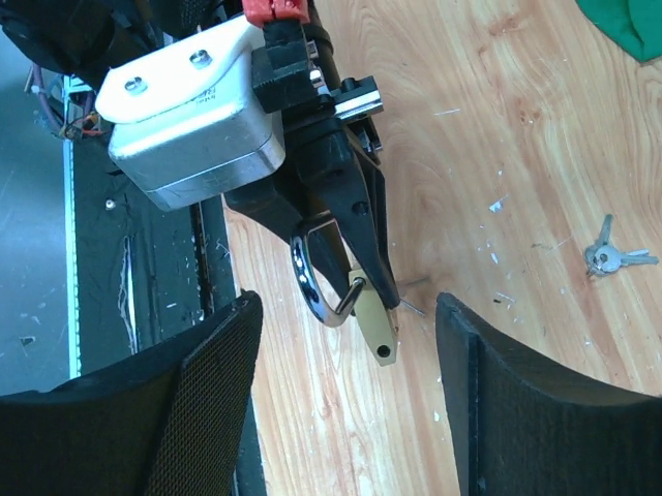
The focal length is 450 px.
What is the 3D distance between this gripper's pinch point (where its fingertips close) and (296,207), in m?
0.060

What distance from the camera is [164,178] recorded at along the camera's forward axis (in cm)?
12.5

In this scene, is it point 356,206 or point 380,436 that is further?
point 380,436

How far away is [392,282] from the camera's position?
24.0 centimetres

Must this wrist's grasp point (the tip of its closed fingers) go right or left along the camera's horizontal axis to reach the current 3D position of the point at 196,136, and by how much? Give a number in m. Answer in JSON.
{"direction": "left", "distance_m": 0.041}

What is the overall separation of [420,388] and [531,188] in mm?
176

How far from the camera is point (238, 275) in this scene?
38.4 cm

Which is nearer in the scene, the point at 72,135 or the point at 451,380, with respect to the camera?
the point at 451,380

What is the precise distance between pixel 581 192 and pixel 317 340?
23.5cm

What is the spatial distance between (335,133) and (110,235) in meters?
0.330

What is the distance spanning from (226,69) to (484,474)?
0.379 feet

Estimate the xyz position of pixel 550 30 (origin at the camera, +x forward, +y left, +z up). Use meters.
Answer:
(0.363, -0.188, 0.187)

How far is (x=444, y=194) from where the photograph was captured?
13.93 inches

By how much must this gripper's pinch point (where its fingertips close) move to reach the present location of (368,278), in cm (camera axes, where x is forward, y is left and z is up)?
(8.7, -1.4, 0.2)

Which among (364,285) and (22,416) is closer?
(22,416)

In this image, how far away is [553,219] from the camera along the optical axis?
0.326m

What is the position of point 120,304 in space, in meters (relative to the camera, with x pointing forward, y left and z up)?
(0.403, 0.182, -0.049)

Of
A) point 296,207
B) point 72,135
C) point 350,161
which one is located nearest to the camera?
point 350,161

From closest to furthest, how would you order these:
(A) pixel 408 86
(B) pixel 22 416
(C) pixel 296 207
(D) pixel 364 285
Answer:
1. (B) pixel 22 416
2. (C) pixel 296 207
3. (D) pixel 364 285
4. (A) pixel 408 86

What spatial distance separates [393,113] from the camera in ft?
1.259

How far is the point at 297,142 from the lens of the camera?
0.550 feet

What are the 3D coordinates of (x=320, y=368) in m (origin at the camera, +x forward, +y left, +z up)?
(0.347, 0.008, -0.093)

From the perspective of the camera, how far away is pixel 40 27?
0.337 m

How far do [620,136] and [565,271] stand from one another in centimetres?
11.7

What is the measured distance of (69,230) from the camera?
1.439 ft

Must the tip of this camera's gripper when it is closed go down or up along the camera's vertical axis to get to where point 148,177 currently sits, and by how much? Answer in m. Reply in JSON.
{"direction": "up", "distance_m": 0.038}

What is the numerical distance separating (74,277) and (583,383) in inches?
17.56
